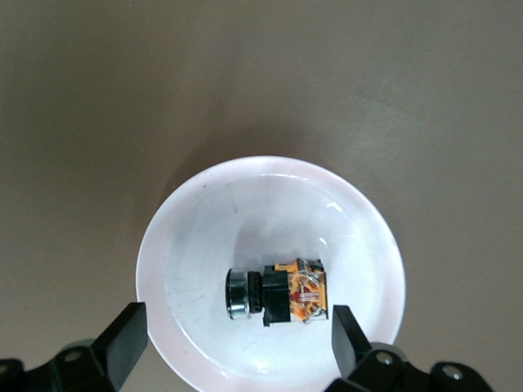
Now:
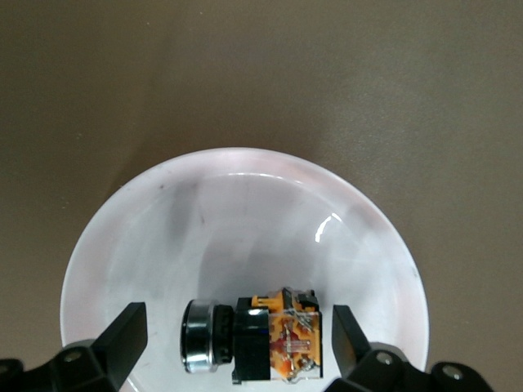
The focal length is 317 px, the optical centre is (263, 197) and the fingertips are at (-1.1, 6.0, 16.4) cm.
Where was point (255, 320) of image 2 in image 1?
[278, 280]
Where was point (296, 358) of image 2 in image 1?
[308, 305]
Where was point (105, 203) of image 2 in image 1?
[165, 200]
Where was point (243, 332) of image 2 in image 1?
[269, 288]
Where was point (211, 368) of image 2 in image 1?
[248, 315]
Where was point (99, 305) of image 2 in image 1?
[161, 277]
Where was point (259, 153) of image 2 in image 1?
[276, 159]
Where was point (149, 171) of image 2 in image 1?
[196, 176]
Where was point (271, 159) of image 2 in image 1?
[286, 163]
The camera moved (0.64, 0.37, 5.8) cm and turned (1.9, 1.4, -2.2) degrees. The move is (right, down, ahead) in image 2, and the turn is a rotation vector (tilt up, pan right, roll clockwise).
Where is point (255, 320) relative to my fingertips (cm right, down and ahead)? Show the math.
Match in image 1: (278, 280)
Lens distortion: small
Without the rotation = (278, 280) rotated by (-1.9, -1.4, 2.2) degrees = (267, 292)
Disparity in y = 292 - 320 = -28 px
Pixels from centre = 292 - 197 = 95 px
Depth = (focal length · move down - pixels from centre · move ahead) / disparity = (317 · 0.37 - 95 · 5.8) / (-28) = (117.29 - 551) / (-28) = -433.71 / (-28) = 15.5 cm
Right of the camera = (x - centre x) · depth / focal length = (255 - 263) · 15.5 / 317 = -0.4 cm
Down from the camera = (y - centre y) · depth / focal length = (320 - 197) · 15.5 / 317 = 6.0 cm
Offset = (right, down, depth) - fingertips = (-0.4, 6.0, 15.5) - (-1.1, 6.0, 16.4) = (0.7, 0.0, -0.9) cm
If I closed now, would that point be between the fingertips? yes
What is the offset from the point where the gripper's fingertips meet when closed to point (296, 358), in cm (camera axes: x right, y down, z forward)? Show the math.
Match in image 1: (308, 305)
Lens distortion: small
Without the rotation = (308, 305) rotated by (-1.9, -1.4, 2.2) degrees = (296, 318)
Disparity in y = 318 - 358 = -40 px
Pixels from centre = 318 - 197 = 121 px
Depth = (focal length · move down - pixels from centre · move ahead) / disparity = (317 · 0.37 - 121 · 5.8) / (-40) = (117.29 - 701.8) / (-40) = -584.51 / (-40) = 14.6 cm
Right of the camera = (x - centre x) · depth / focal length = (296 - 263) · 14.6 / 317 = 1.5 cm
Down from the camera = (y - centre y) · depth / focal length = (358 - 197) · 14.6 / 317 = 7.4 cm
Offset = (right, down, depth) - fingertips = (1.5, 7.4, 14.6) - (-1.1, 6.0, 16.4) = (2.6, 1.4, -1.8) cm
If I closed now, would that point be between the fingertips? maybe
